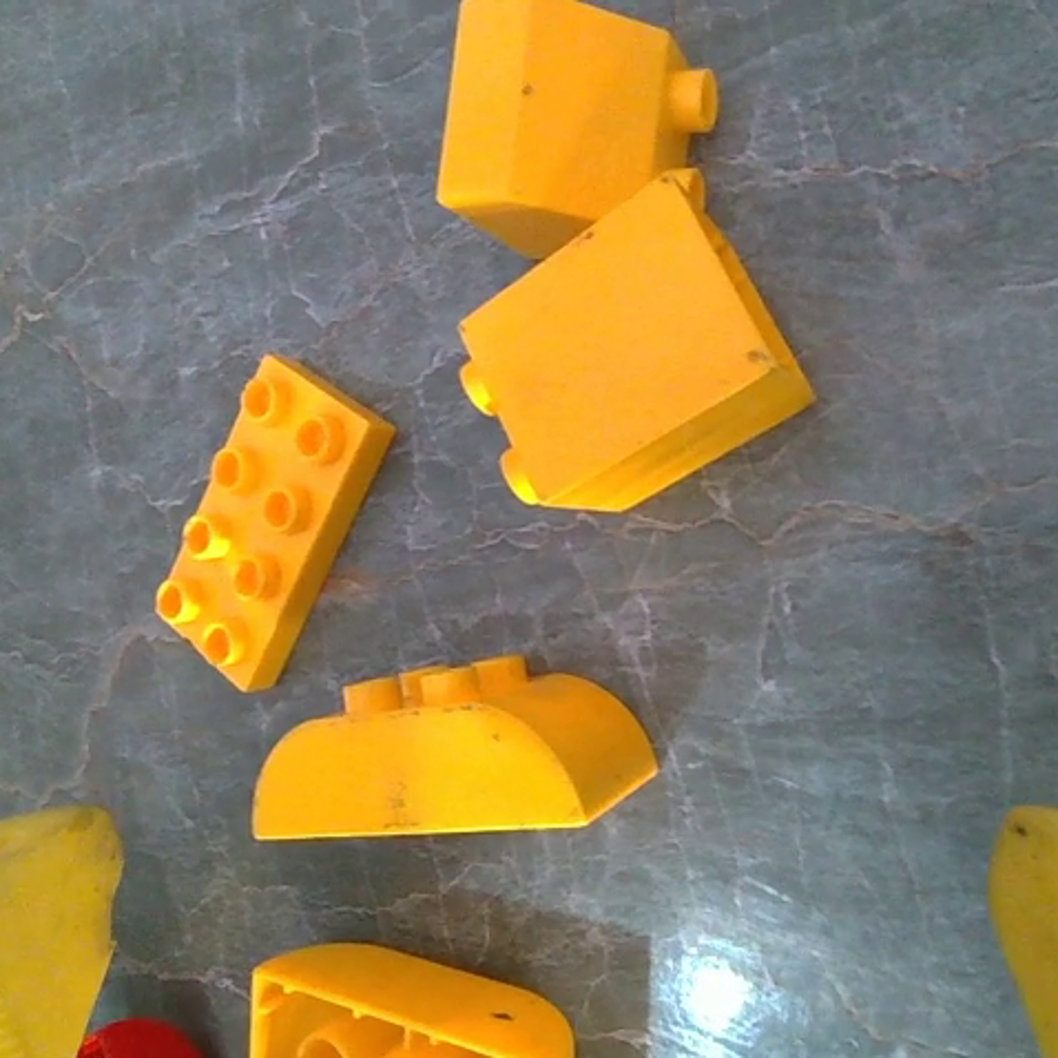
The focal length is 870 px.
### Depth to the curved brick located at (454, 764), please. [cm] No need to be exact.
13 centimetres

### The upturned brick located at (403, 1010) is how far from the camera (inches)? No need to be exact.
6 inches

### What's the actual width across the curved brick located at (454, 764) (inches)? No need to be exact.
1 inch

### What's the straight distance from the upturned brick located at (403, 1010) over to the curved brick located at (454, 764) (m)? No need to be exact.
0.05 metres

